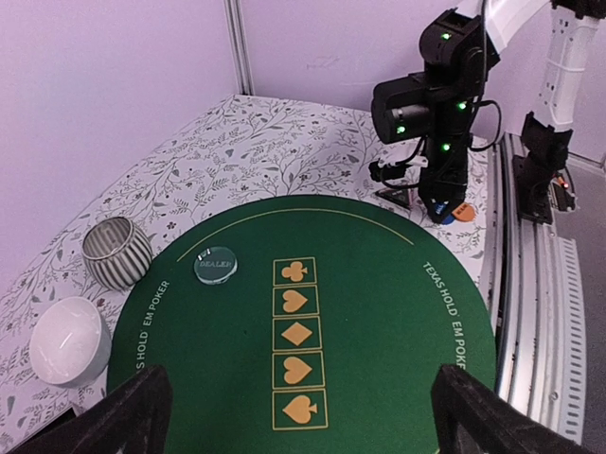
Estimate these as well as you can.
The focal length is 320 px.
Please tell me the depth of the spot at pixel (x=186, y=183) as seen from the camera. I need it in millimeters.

It's about 586 mm away.

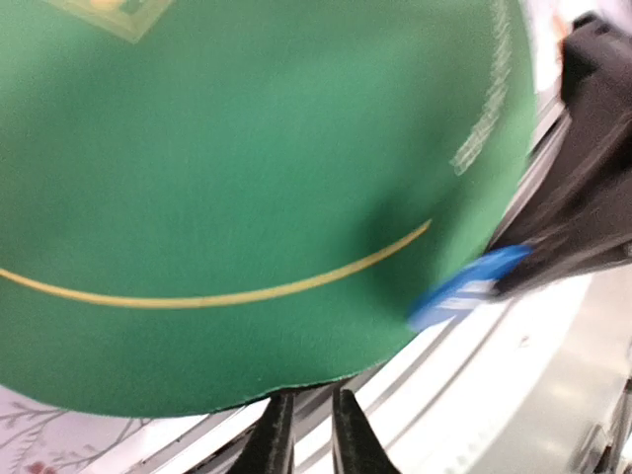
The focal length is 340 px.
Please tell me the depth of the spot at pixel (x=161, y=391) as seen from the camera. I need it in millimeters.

It's about 98 mm away.

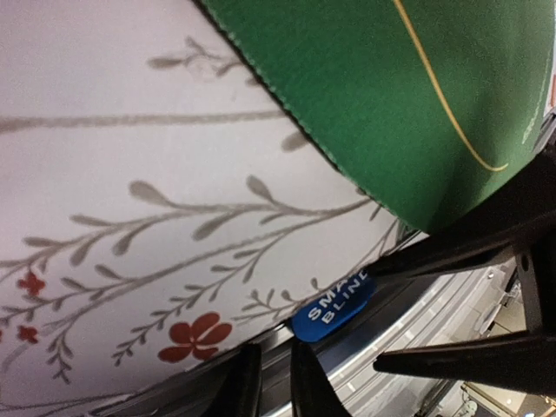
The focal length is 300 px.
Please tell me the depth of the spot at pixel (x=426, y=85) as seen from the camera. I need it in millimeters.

It's about 64 mm away.

